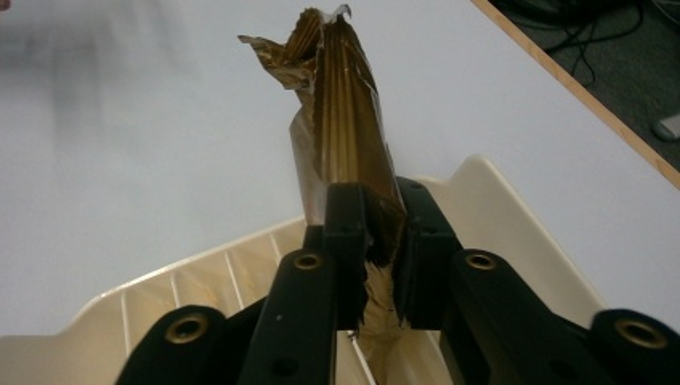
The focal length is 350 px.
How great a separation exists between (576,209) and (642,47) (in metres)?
1.488

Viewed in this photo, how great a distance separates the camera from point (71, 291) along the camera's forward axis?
0.239 m

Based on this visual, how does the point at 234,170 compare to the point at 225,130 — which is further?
the point at 225,130

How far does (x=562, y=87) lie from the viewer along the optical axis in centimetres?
33.3

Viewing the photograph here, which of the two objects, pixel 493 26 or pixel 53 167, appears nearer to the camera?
pixel 53 167

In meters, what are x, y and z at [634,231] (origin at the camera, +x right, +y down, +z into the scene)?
(0.218, 0.029, 0.256)

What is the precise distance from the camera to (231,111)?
322 mm

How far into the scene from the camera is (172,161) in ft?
0.965

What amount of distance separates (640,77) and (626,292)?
1.380m

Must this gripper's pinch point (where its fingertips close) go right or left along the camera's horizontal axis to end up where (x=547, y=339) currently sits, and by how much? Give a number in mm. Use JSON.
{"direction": "right", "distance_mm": 22}

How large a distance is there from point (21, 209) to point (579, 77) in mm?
1494

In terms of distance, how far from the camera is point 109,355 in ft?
0.618

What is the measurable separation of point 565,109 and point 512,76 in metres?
0.058

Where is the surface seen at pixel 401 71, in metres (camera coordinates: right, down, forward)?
(0.062, -0.120, 0.346)

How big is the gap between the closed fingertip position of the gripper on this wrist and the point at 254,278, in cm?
11.3

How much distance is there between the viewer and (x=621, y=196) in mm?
271

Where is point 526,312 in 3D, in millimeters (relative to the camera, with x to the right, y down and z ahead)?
(31, 20, 57)

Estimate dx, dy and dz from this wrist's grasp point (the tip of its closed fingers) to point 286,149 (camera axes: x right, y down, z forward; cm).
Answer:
(-5.4, -4.2, 18.6)

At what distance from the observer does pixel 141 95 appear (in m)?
0.334

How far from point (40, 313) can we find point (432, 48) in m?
0.397

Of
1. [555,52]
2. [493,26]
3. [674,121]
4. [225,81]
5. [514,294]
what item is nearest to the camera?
[514,294]

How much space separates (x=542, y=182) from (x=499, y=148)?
0.142ft

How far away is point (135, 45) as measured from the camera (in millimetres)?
371

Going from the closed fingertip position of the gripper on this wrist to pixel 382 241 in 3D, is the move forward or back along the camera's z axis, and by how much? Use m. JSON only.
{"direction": "back", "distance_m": 0.027}

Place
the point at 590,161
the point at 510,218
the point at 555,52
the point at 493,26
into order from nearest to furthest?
the point at 510,218 → the point at 590,161 → the point at 493,26 → the point at 555,52

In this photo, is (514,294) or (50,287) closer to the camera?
(514,294)

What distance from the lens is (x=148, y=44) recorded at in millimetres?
372
